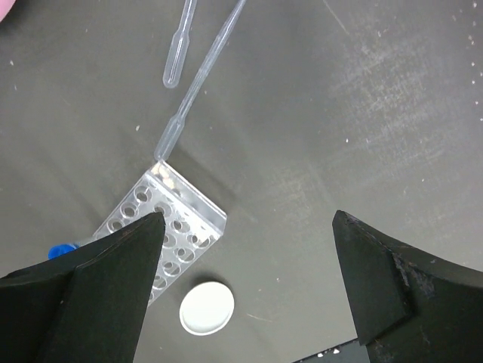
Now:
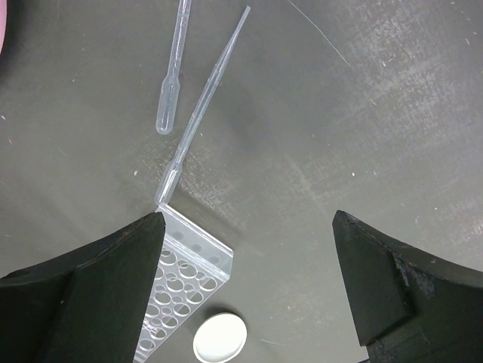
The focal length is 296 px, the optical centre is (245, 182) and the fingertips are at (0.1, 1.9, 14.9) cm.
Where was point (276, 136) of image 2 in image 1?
[277, 99]
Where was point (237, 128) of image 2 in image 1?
[240, 88]
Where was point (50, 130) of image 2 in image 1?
[57, 79]
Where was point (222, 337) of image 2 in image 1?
[209, 307]
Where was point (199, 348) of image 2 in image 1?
[185, 316]
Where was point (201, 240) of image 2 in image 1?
[197, 200]
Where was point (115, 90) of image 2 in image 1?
[126, 42]
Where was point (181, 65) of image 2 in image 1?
[192, 21]
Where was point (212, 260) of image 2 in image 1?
[206, 220]
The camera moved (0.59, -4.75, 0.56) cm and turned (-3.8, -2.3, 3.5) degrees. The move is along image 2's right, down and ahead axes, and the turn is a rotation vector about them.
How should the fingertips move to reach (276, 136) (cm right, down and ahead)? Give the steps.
Match in image 1: (277, 99)
Lens distortion: small
Corrected for the turn = (277, 99) rotated by (3.8, 2.3, -3.5) degrees = (284, 75)
Disparity in y = 75 − 136 = -61 px
Pixels from centre = 75 − 182 = -107 px
Depth = (focal length × move down − pixels from centre × move ahead) / disparity = (296 × (-4.75) − (-107) × 0.56) / (-61) = (-1406 − (-59.92)) / (-61) = -1346.08 / (-61) = 22.1 cm
Right of the camera = (x − centre x) × depth / focal length = (276 − 245) × 22.1 / 296 = 2.3 cm
Down from the camera = (y − centre y) × depth / focal length = (136 − 182) × 22.1 / 296 = -3.4 cm
From the fingertips = (right, down, depth) − fingertips = (2.3, -3.4, 22.1) − (0.1, 1.9, 14.9) = (2.2, -5.3, 7.2) cm
Is that point where the fingertips would close? no
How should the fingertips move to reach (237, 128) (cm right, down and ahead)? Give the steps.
Match in image 1: (240, 88)
Lens distortion: small
Corrected for the turn = (240, 88) rotated by (3.8, 2.3, -3.5) degrees = (245, 66)
Disparity in y = 66 − 128 = -62 px
Pixels from centre = 66 − 182 = -116 px
Depth = (focal length × move down − pixels from centre × move ahead) / disparity = (296 × (-4.75) − (-116) × 0.56) / (-62) = (-1406 − (-64.96)) / (-62) = -1341.04 / (-62) = 21.6 cm
Right of the camera = (x − centre x) × depth / focal length = (237 − 245) × 21.6 / 296 = -0.6 cm
Down from the camera = (y − centre y) × depth / focal length = (128 − 182) × 21.6 / 296 = -3.9 cm
From the fingertips = (right, down, depth) − fingertips = (-0.6, -3.9, 21.6) − (0.1, 1.9, 14.9) = (-0.7, -5.8, 6.7) cm
Is that point where the fingertips would close? no
